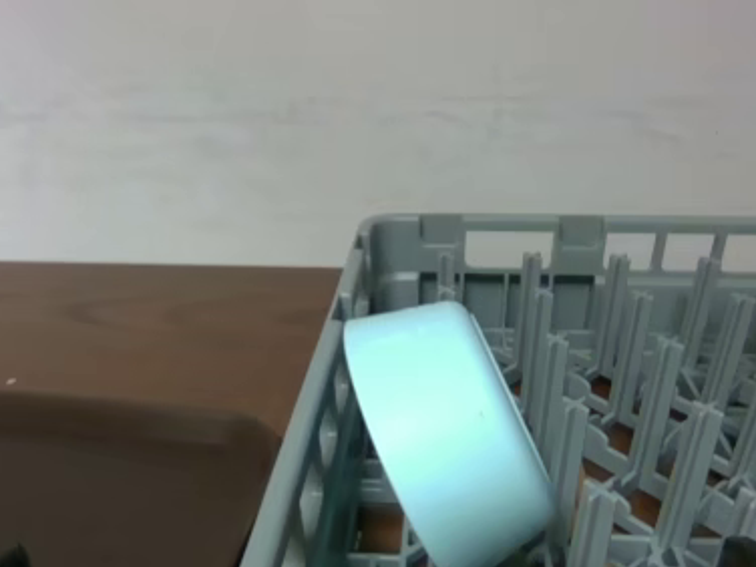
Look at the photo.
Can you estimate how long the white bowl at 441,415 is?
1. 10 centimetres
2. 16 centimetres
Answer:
1
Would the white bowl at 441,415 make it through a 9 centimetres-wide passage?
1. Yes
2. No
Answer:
1
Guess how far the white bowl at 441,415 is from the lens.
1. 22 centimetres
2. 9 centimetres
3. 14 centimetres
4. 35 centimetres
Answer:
1
